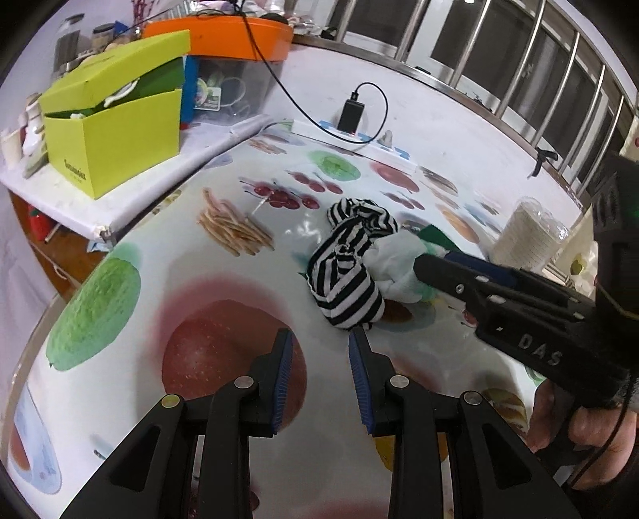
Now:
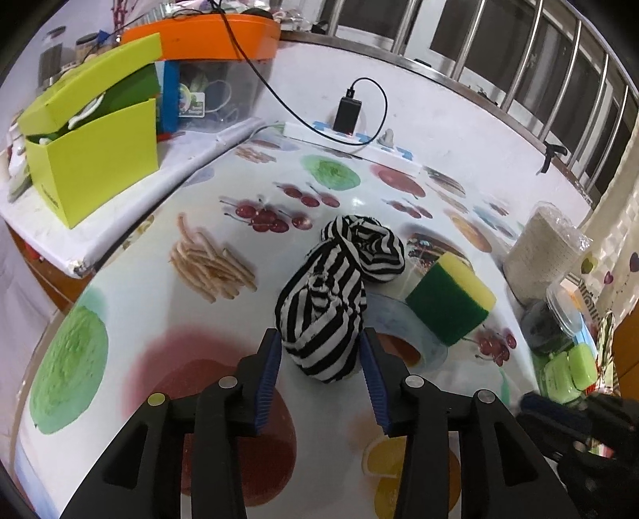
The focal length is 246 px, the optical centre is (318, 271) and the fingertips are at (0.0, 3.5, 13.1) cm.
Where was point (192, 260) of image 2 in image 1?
[219, 223]
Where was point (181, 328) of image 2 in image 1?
[209, 274]
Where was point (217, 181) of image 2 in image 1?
[235, 165]
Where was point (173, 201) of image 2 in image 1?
[197, 179]
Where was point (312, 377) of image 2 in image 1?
[336, 327]
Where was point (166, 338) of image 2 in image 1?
[195, 281]
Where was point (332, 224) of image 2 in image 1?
[337, 205]
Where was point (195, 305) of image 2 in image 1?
[222, 257]
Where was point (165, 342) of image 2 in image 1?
[193, 284]
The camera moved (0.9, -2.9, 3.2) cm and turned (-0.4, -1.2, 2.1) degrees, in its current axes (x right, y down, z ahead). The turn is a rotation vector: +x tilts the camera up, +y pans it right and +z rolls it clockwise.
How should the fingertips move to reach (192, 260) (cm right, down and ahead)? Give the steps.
Same point in image 1: (219, 223)
Lens distortion: small
With the camera's turn undone = (219, 223) rotated by (0.4, 1.2, -2.1) degrees = (223, 225)
Disparity in y = 225 − 260 = -35 px
Pixels from centre = 225 − 271 = -46 px
Depth = (focal length × move down − pixels from centre × move ahead) ÷ disparity = (246 × (-2.9) − (-46) × 3.2) ÷ (-35) = (-713.4 − (-147.2)) ÷ (-35) = -566.2 ÷ (-35) = 16.2 cm
Right of the camera ≈ -9.1 cm
Down from the camera ≈ -0.8 cm
From the fingertips = (right, down, depth) − fingertips = (-9.1, -0.8, 16.2) − (0.0, 3.5, 13.1) = (-9.1, -4.3, 3.1) cm
Would closing now pinch that exact spot? no
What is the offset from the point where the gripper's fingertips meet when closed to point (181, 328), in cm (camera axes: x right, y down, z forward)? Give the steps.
Same point in image 1: (209, 274)
Lens distortion: too large to triangulate
Depth ≈ 12.4 cm
Right of the camera ≈ -7.9 cm
Down from the camera ≈ 3.3 cm
From the fingertips = (right, down, depth) − fingertips = (-7.9, 3.3, 12.4) − (0.0, 3.5, 13.1) = (-7.9, -0.2, -0.7) cm
Would closing now pinch that exact spot? no
